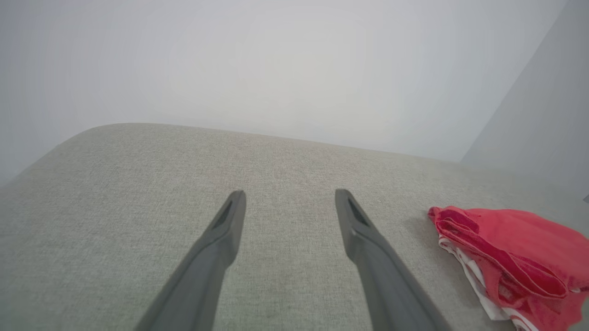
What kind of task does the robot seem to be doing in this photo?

Handling or folding cloth

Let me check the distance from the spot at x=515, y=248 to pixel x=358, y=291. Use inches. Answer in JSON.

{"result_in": 6.3}

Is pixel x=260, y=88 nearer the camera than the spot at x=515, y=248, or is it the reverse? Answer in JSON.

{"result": "spot at x=515, y=248"}

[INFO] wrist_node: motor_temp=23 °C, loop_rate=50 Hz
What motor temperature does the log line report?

The log line reports a motor temperature of 23 °C.

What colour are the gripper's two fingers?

Dark grey

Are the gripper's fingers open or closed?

The gripper's fingers are open, with a gap between them.

